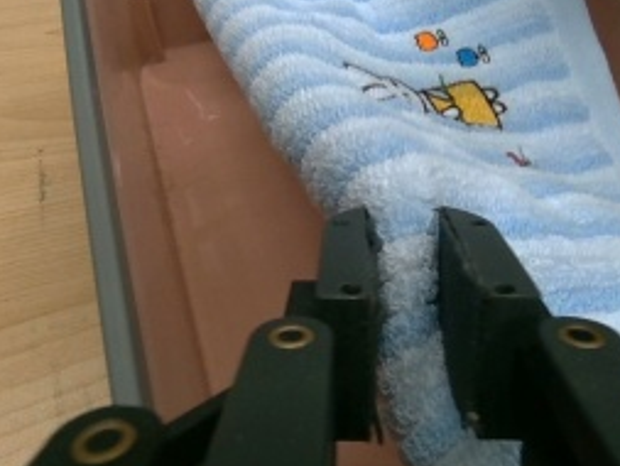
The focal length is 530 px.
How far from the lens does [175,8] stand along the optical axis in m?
0.26

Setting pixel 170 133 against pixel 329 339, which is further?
pixel 170 133

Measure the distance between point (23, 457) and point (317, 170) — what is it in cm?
13.0

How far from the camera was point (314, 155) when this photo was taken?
12.8cm

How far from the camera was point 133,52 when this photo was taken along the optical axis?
0.25m

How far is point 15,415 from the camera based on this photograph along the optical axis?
0.18m

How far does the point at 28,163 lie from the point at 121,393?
190mm

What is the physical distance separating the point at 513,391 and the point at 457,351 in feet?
0.04

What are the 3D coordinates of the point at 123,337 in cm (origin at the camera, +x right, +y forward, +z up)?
(-3.1, 9.1, -1.7)

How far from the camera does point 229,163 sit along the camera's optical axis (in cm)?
23.3

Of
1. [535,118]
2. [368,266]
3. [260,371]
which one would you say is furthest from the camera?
[535,118]

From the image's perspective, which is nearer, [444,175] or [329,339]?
[329,339]

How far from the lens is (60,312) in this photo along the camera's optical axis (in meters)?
0.20

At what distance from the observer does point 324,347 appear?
0.223 feet

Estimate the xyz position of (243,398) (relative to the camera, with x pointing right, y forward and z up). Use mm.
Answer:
(-7, 60, -18)

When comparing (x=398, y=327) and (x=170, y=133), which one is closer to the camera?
(x=398, y=327)

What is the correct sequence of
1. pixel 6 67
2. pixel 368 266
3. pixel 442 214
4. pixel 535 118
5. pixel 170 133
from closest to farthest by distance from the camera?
pixel 368 266 → pixel 442 214 → pixel 535 118 → pixel 170 133 → pixel 6 67

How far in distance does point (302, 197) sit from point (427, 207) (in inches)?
4.46

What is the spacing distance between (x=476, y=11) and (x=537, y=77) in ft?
0.11

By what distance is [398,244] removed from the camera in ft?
0.35

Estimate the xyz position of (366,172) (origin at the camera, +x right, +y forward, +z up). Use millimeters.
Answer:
(13, 118, 13)

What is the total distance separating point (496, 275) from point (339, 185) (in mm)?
51

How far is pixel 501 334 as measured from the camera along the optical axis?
7.5cm
